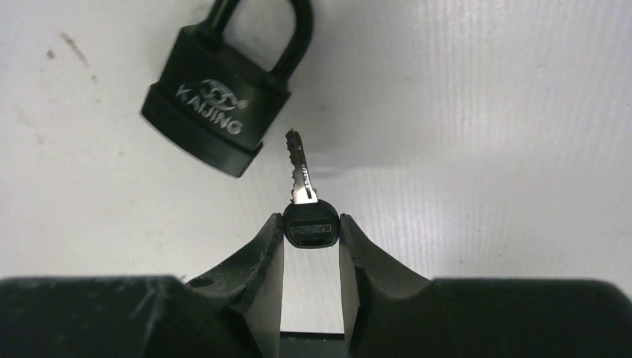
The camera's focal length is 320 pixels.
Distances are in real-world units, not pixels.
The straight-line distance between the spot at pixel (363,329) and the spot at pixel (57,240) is 11.2 inches.
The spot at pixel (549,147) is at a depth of 6.0 inches.
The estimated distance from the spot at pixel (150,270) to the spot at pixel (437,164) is 9.0 inches.
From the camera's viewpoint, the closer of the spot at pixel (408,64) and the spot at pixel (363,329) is the spot at pixel (363,329).
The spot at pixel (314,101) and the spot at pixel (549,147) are 4.5 inches apart.
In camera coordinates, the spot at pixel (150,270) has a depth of 9.9 inches.
